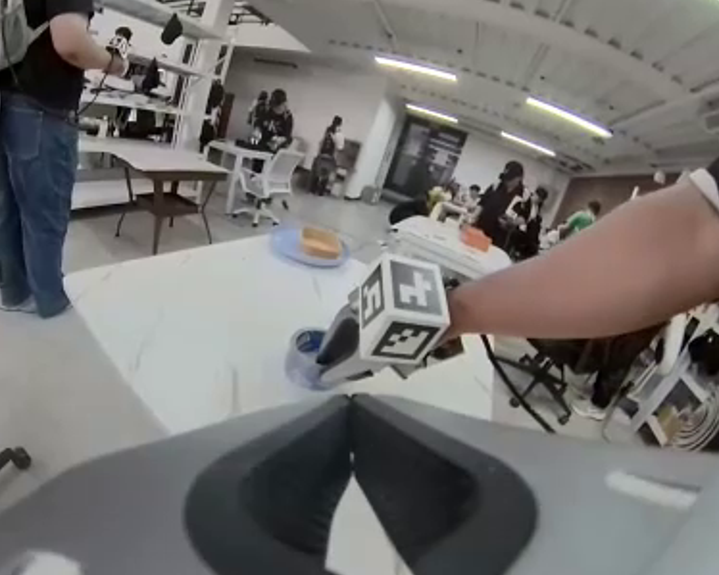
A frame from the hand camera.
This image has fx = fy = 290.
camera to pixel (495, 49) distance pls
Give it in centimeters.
269.3 centimeters
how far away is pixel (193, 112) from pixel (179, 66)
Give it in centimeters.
66.1 centimeters
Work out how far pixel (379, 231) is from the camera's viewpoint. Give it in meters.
4.247 meters
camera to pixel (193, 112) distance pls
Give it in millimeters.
2485 millimeters
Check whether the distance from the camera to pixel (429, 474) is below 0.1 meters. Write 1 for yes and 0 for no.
1
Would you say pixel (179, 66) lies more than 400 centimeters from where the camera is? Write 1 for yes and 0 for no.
0
